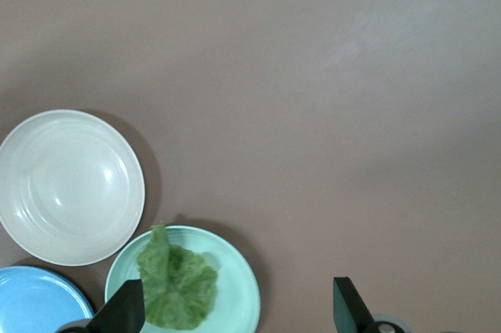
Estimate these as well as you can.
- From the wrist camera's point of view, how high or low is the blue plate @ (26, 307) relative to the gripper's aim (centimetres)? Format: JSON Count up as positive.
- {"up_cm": -16.8}
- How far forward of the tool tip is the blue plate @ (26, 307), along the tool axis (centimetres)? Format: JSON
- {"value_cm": 26.2}
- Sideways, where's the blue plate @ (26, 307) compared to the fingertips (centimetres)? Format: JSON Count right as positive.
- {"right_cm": -31.1}
